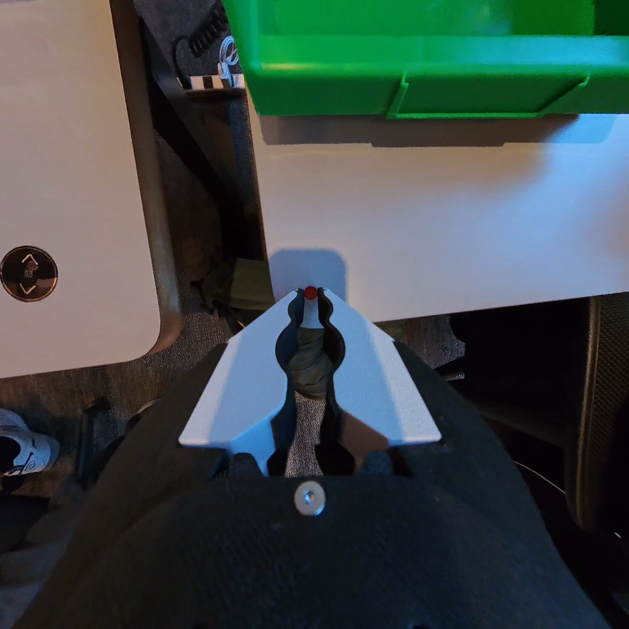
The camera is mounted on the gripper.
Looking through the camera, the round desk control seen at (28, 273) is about 168 mm away.
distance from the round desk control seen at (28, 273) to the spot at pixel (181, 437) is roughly 189 mm
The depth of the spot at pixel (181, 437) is 65 mm.
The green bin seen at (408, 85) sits 107 mm from the camera.
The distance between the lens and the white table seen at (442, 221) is 160 mm.
